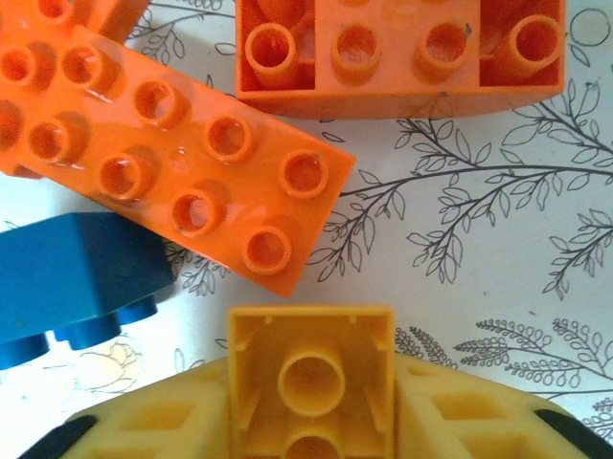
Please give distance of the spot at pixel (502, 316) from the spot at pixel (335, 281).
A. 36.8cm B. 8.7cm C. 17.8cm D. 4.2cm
D
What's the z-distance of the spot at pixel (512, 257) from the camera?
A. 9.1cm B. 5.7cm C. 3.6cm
A
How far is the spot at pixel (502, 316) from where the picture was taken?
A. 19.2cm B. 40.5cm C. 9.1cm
C
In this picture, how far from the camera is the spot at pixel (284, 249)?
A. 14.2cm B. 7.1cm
B
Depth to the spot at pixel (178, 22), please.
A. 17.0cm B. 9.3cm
B
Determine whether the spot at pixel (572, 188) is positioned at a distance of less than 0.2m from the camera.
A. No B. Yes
B
